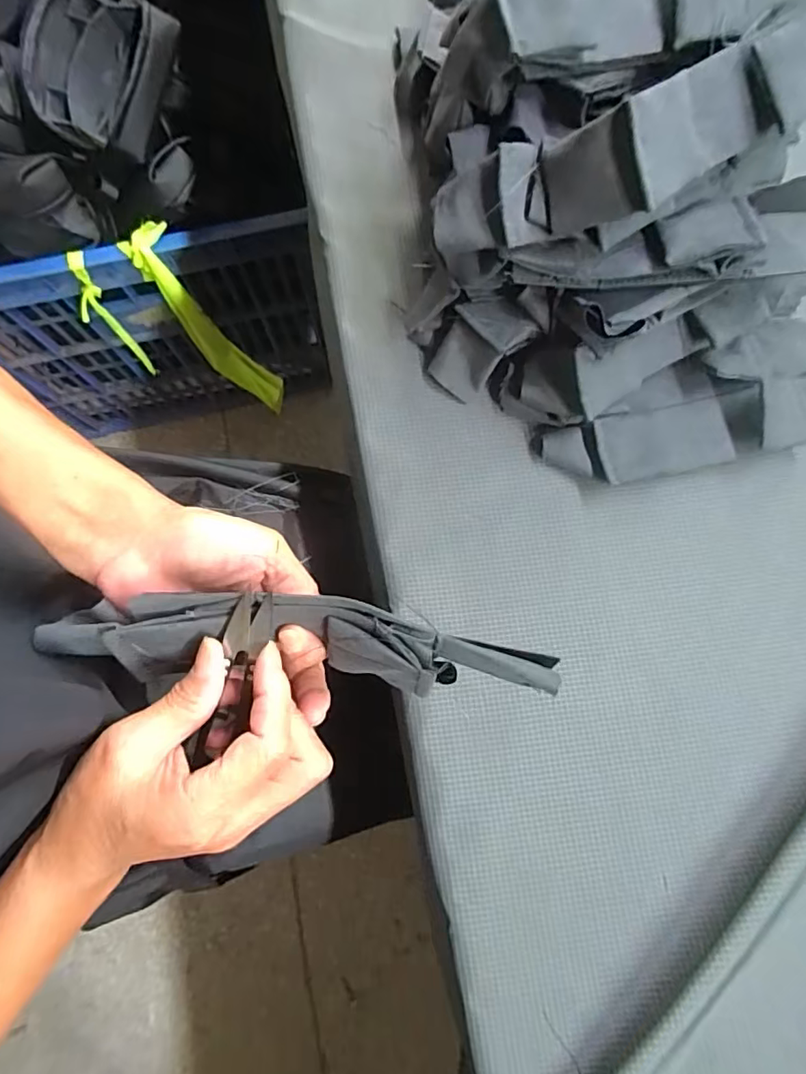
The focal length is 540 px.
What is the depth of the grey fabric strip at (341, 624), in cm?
24.0
